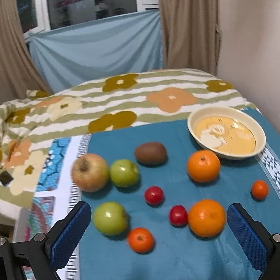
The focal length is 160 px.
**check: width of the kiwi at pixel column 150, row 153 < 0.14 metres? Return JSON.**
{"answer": true}

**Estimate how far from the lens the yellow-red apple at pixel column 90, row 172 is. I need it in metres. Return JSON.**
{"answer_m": 0.256}

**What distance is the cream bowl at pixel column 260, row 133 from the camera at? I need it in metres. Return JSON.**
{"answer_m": 0.352}

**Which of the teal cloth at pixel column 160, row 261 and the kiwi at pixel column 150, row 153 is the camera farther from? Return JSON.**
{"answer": "kiwi"}

